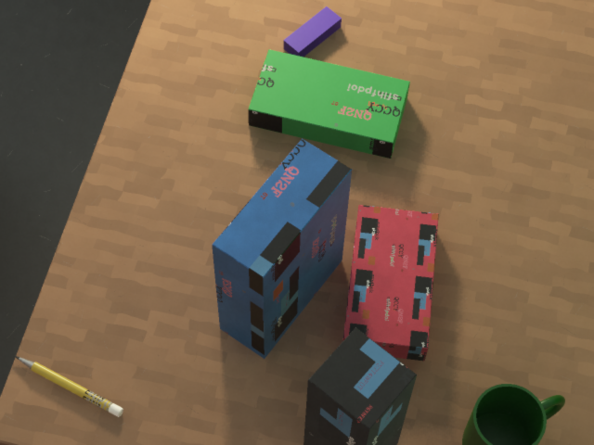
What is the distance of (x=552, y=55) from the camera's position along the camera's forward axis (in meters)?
1.585

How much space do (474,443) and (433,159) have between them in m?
0.382

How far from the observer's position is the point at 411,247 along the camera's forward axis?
140.7 cm

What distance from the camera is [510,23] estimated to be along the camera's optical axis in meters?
1.608

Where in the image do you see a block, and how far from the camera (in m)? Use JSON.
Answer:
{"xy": [312, 32], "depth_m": 1.572}

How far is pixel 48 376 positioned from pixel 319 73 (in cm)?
49.2

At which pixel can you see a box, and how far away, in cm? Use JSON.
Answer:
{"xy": [357, 396], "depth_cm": 114.5}

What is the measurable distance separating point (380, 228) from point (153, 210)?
27.2 cm

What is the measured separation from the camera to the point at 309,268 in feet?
4.360

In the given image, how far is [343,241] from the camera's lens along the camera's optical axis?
1395 mm

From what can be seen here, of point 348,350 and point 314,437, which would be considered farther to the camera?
point 314,437

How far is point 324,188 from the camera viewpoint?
1.244m

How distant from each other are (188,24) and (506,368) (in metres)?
0.603

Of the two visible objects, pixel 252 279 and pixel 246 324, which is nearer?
pixel 252 279

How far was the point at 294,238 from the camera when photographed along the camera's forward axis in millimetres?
1217

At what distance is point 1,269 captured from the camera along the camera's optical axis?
2.430 meters

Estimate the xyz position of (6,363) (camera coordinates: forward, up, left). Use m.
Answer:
(2.336, -0.268, 0.550)

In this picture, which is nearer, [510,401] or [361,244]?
[510,401]

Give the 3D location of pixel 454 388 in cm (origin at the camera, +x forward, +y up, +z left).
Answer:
(136.6, -18.4, -17.4)
